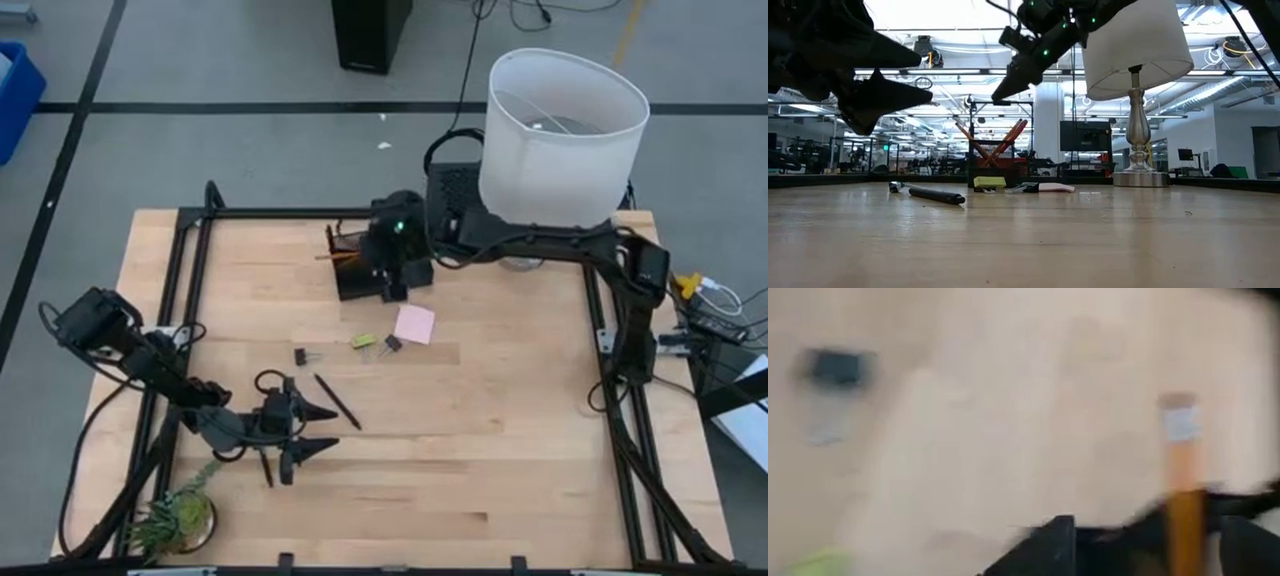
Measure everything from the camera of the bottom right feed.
- estimated depth of the orange pencil seen at (1185, 517): 20.9 cm.
- the surface at (1025, 399) z distance from camera: 32.8 cm.
- how much farther the surface at (904, 384) is than the surface at (901, 568): 5.3 cm.
- distance from camera to the surface at (876, 559): 26.1 cm.
- Euclidean the surface at (999, 479)–the surface at (983, 368): 8.3 cm.
- the surface at (999, 479) distance from lens: 29.6 cm.
- lens-to-surface at (983, 368) distance: 33.2 cm.
